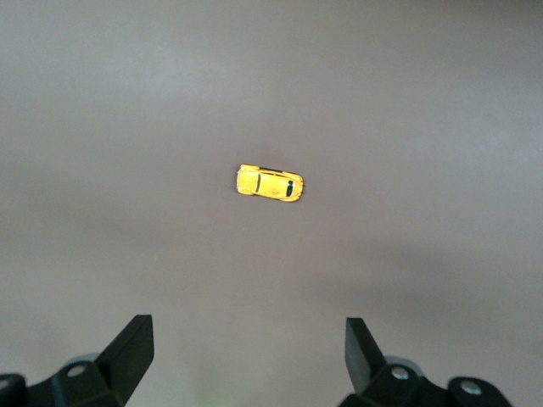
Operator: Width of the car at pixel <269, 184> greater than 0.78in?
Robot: yep
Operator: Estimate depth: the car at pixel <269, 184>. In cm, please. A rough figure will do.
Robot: 51cm
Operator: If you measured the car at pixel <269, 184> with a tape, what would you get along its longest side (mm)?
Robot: 108mm
